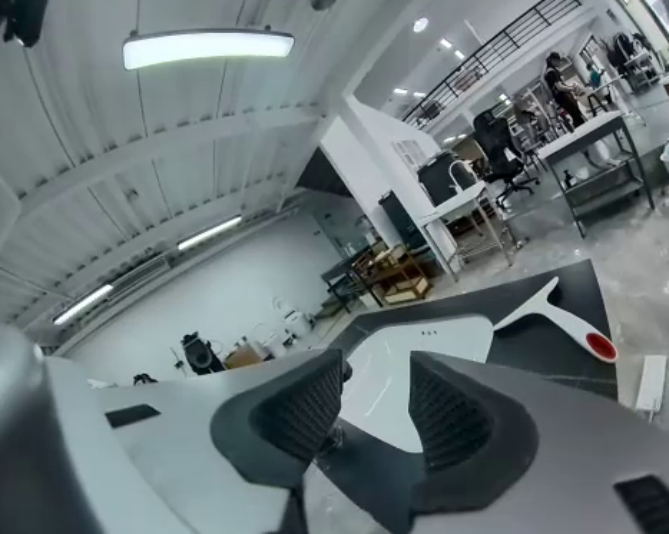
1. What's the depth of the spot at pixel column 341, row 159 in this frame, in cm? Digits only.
319.7
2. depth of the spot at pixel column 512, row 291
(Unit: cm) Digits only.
35.5
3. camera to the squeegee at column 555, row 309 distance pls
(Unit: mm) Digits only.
222
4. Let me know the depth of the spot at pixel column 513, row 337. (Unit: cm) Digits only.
27.1
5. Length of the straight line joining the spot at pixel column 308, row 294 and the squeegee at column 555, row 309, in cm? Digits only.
511.3
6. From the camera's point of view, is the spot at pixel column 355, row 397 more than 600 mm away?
no
